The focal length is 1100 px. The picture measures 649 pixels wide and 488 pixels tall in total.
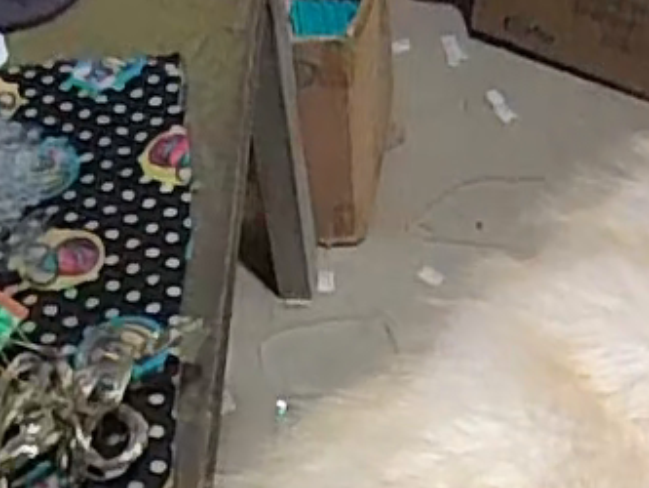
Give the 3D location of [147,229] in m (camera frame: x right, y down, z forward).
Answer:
(-0.068, -0.006, 0.417)

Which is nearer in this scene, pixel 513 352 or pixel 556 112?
pixel 513 352

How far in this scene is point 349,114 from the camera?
1.185 metres

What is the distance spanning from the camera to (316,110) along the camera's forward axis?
1.170 m

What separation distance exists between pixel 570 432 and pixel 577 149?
122.8cm

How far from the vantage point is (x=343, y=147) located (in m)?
1.212

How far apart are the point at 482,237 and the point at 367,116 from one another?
226mm

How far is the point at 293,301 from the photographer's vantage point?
1279 mm

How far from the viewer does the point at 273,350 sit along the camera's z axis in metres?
1.230

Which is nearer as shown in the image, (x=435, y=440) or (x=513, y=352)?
(x=435, y=440)

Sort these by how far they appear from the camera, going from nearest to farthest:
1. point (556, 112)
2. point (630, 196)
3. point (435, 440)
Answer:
point (435, 440), point (630, 196), point (556, 112)

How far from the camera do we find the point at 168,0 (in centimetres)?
54.0

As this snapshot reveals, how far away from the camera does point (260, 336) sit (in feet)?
4.056

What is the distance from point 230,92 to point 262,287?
0.815m

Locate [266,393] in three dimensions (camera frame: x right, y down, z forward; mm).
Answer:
(-65, 164, 1202)

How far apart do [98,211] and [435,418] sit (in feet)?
0.663

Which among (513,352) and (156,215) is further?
(156,215)

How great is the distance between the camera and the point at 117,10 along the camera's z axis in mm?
549

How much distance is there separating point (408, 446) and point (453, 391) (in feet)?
0.068

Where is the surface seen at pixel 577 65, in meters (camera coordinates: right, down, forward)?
(0.324, -0.229, 1.438)

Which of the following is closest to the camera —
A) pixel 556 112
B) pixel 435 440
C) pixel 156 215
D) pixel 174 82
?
pixel 435 440

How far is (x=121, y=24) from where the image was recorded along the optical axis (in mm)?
549

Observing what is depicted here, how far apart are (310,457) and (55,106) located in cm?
24.7
